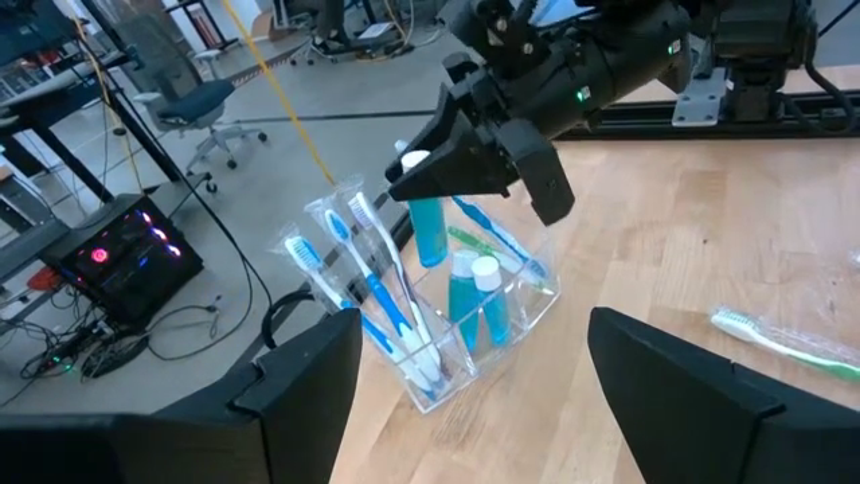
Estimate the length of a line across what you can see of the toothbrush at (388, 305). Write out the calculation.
Real size ~ 17.2 cm
Edge pixels: (326, 212), (439, 380)
Size in the image = sqrt((439 - 326)**2 + (380 - 212)**2) = 202 px
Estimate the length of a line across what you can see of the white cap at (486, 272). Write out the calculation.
Real size ~ 2.8 cm
Edge pixels: (484, 257), (489, 290)
Size in the image = sqrt((489 - 484)**2 + (290 - 257)**2) = 33 px
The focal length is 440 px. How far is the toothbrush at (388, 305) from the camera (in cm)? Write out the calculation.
Distance from the camera = focal length * real size / size in the image = 440 * 17.2 / 202 = 37.5 cm
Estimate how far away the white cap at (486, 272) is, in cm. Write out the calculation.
Distance from the camera = focal length * real size / size in the image = 440 * 2.8 / 33 = 37.3 cm
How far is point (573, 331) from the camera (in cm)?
39.9
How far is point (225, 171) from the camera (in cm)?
328.9
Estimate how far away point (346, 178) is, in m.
2.633
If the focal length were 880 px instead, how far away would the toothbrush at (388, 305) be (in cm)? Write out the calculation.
Distance from the camera = focal length * real size / size in the image = 880 * 17.2 / 202 = 74.9 cm
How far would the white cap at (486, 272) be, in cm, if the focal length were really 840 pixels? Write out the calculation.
Distance from the camera = focal length * real size / size in the image = 840 * 2.8 / 33 = 71.3 cm
